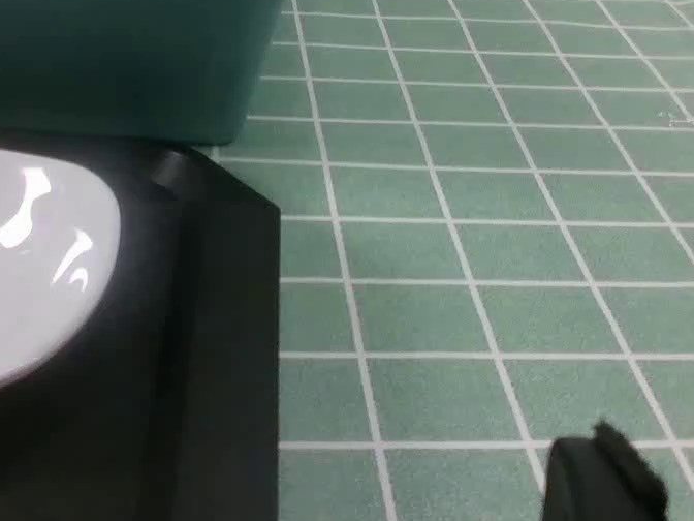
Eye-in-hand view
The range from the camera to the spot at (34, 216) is 32.5 cm.
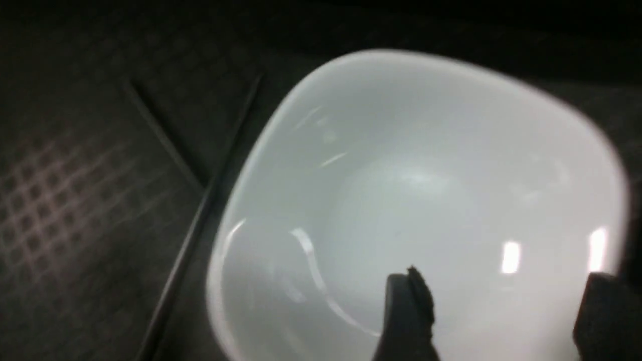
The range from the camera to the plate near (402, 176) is 17.9 cm.
